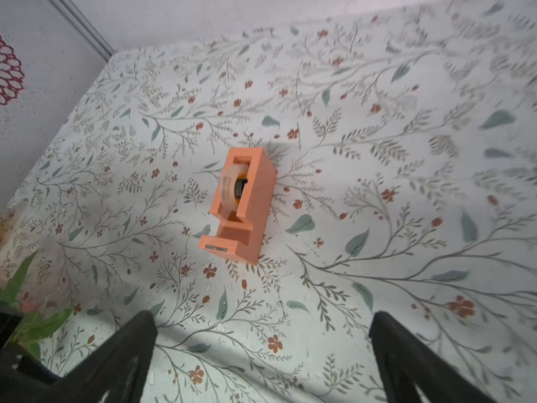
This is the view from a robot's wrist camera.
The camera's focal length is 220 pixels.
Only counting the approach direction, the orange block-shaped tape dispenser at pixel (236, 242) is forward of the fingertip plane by 11.0 centimeters.
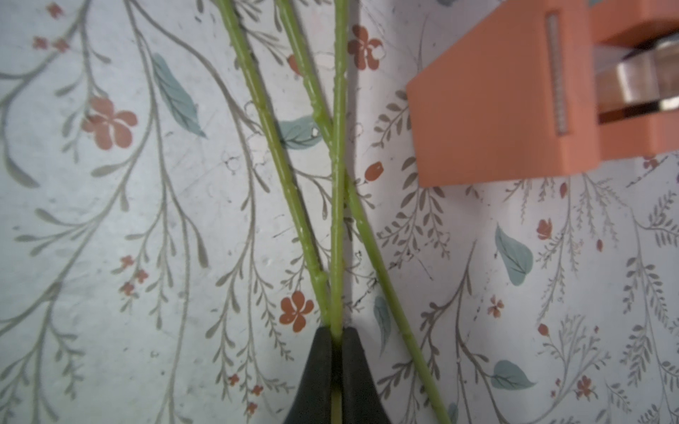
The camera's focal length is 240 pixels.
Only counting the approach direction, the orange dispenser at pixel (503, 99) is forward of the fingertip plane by 0.7 centimeters.
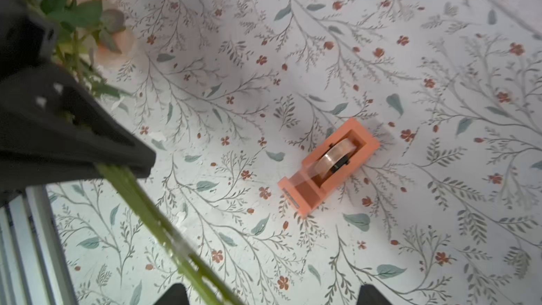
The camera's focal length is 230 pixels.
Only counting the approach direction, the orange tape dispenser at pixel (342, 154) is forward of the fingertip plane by 15.9 centimeters.
